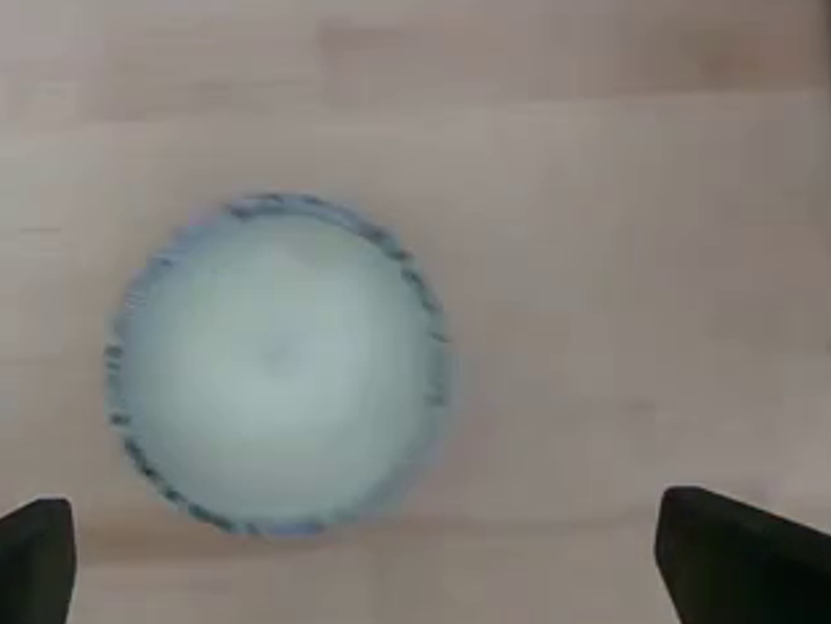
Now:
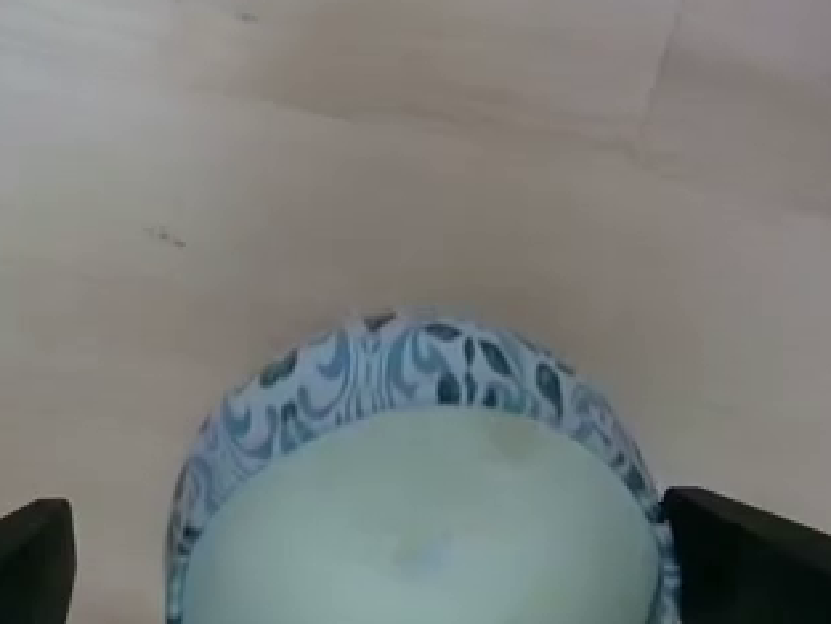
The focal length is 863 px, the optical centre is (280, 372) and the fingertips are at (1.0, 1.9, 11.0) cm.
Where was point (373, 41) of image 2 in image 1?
[140, 68]
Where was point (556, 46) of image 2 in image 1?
[250, 44]
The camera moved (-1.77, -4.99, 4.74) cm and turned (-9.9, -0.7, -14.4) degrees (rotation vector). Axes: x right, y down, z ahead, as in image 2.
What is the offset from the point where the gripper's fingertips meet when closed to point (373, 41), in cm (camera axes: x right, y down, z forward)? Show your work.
In image 1: (140, 68)
Lens distortion: small
Without the rotation = (140, 68) rotated by (9.9, 0.7, 14.4) degrees = (246, -137)
Parallax in y = -137 - 41 = -178 px
Pixels from centre = -137 - 372 = -509 px
Depth = (focal length * move down - pixels from centre * move ahead) / parallax = (863 * (-4.99) - (-509) * 4.74) / (-178) = (-4306.37 - (-2412.66)) / (-178) = -1893.71 / (-178) = 10.6 cm
Right of the camera = (x - centre x) * depth / focal length = (373 - 280) * 10.6 / 863 = 1.1 cm
Down from the camera = (y - centre y) * depth / focal length = (41 - 372) * 10.6 / 863 = -4.1 cm
Offset = (right, down, depth) - fingertips = (1.1, -4.1, 10.6) - (1.0, 1.9, 11.0) = (0.1, -6.0, -0.4) cm
Between the fingers? no
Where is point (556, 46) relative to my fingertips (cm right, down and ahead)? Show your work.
In image 1: (250, 44)
Lens distortion: small
Without the rotation = (250, 44) rotated by (9.9, 0.7, 14.4) degrees = (368, -135)
Parallax in x = 368 - 556 = -188 px
Pixels from centre = 368 - 280 = 88 px
Depth = (focal length * move right - pixels from centre * move ahead) / parallax = (863 * (-1.77) - 88 * 4.74) / (-188) = (-1527.51 - 417.12) / (-188) = -1944.63 / (-188) = 10.3 cm
Right of the camera = (x - centre x) * depth / focal length = (556 - 280) * 10.3 / 863 = 3.3 cm
Down from the camera = (y - centre y) * depth / focal length = (46 - 372) * 10.3 / 863 = -3.9 cm
Offset = (right, down, depth) - fingertips = (3.3, -3.9, 10.3) - (1.0, 1.9, 11.0) = (2.3, -5.8, -0.7) cm
Between the fingers? no
